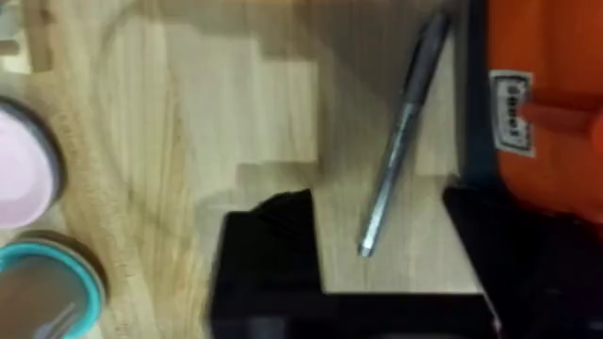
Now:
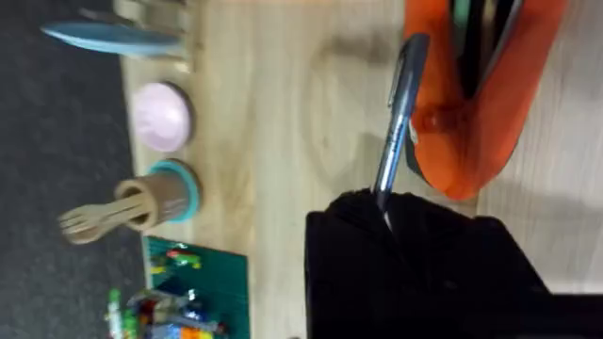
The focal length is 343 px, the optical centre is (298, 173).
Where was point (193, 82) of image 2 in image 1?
[43, 87]
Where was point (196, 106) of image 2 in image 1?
[58, 134]
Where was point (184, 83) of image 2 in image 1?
[26, 92]
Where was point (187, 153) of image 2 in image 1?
[60, 217]
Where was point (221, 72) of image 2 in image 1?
[99, 64]
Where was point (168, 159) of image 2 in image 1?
[24, 235]
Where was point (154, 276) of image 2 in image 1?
out of view
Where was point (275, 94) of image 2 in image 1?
[216, 96]
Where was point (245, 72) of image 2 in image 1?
[149, 61]
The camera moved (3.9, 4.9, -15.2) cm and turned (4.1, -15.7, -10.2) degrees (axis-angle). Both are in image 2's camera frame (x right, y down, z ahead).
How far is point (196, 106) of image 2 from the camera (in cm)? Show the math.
Same point in image 1: (58, 134)
Lens distortion: small
Without the rotation = (58, 134) rotated by (-4.1, 15.7, 10.2) degrees = (186, 134)
Disparity in y = 134 − 106 = 28 px
Pixels from centre = 134 − 173 = -39 px
Depth = (focal length × move down − pixels from centre × move ahead) ÷ disparity = (343 × 4.9 − (-39) × (-15.2)) ÷ 28 = (1680.7 − 592.8) ÷ 28 = 1087.9 ÷ 28 = 38.9 cm
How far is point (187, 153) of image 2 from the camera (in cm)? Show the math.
Same point in image 1: (60, 217)
Lens distortion: small
Without the rotation = (60, 217) rotated by (-4.1, 15.7, 10.2) degrees = (173, 205)
Disparity in y = 205 − 153 = 52 px
Pixels from centre = 205 − 173 = 32 px
Depth = (focal length × move down − pixels from centre × move ahead) ÷ disparity = (343 × 4.9 − 32 × (-15.2)) ÷ 52 = (1680.7 − (-486.4)) ÷ 52 = 2167.1 ÷ 52 = 41.7 cm
